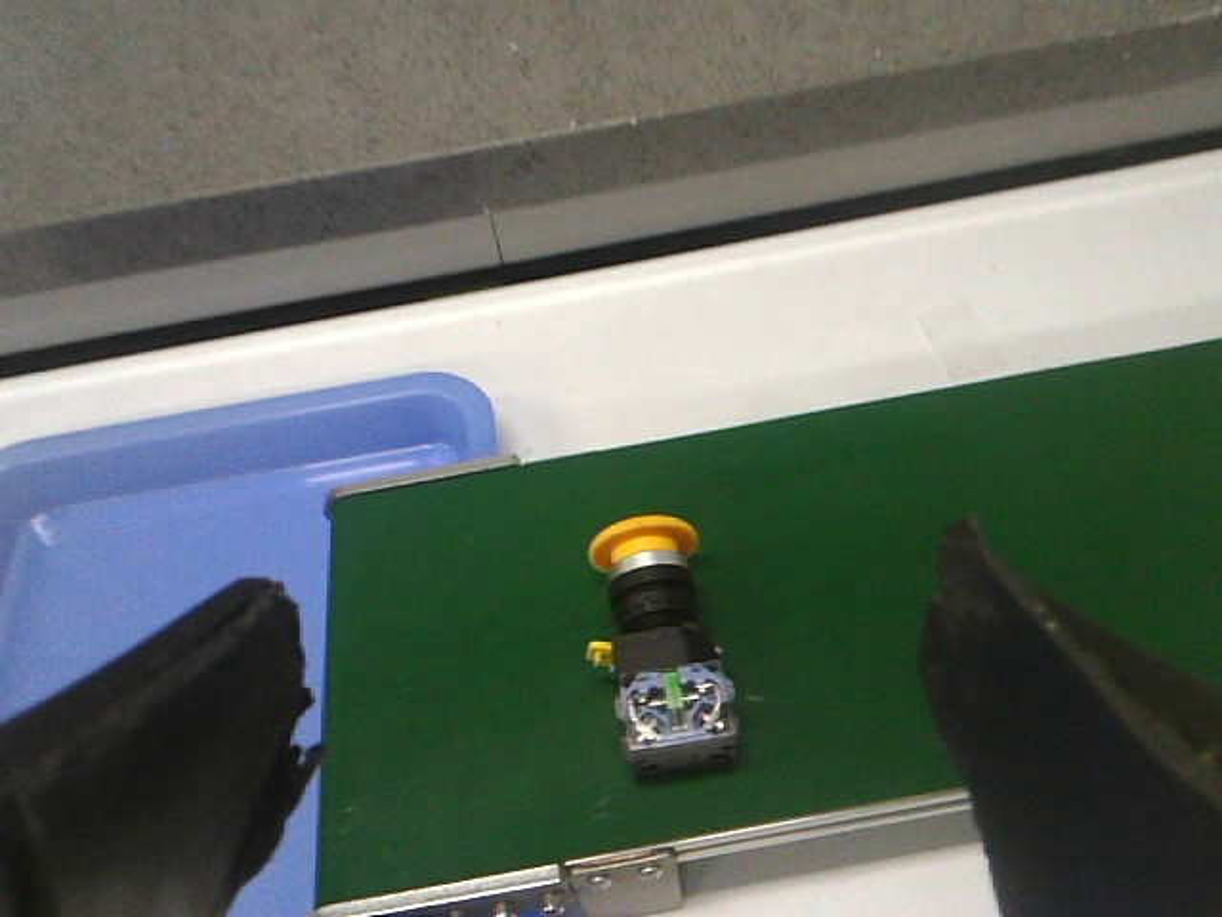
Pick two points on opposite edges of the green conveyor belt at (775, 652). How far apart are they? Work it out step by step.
Physical size ≈ 14.5 cm
Edges: (735, 429), (805, 813)
Size in the image = √((805 - 735)² + (813 - 429)²) = 390 px
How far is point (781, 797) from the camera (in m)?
0.290
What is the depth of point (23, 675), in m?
0.411
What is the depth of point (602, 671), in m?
0.321
